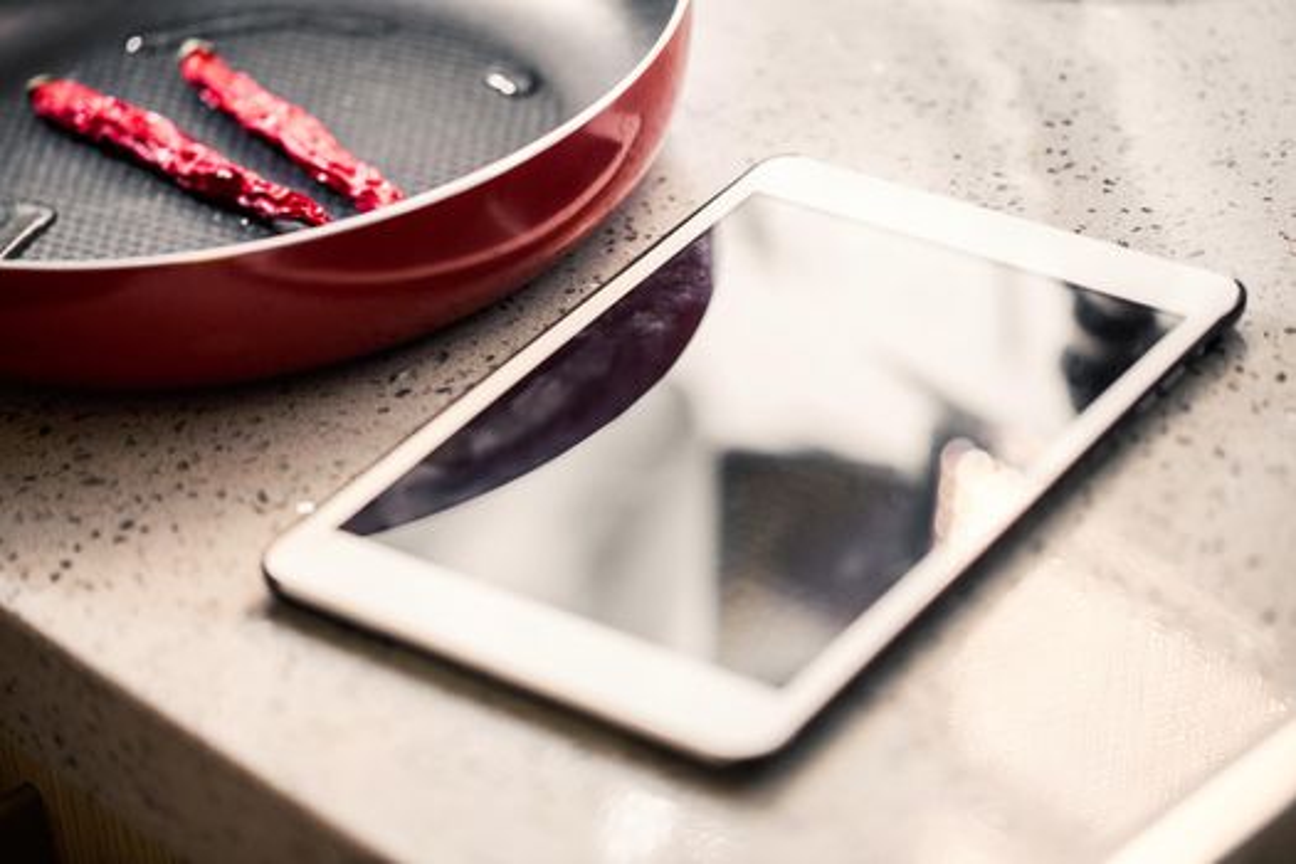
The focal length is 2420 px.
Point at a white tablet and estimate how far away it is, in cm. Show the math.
Pixel: (754, 455)
Opposite edges: (287, 596), (1220, 277)
Size in pixels = sqrt((1220 - 287)**2 + (596 - 277)**2) = 986 px
Physical size ~ 22.0 cm
Distance from the camera = focal length * physical size / size in pixels = 2420 * 22.0 / 986 = 54.0 cm
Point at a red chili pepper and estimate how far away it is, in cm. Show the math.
Pixel: (169, 151)
Opposite edges: (28, 85), (324, 223)
Size in pixels = sqrt((324 - 28)**2 + (223 - 85)**2) = 327 px
Physical size ~ 8.9 cm
Distance from the camera = focal length * physical size / size in pixels = 2420 * 8.9 / 327 = 65.9 cm
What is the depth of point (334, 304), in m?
0.551
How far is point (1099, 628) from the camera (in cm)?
50.8
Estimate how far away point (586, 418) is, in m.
0.553
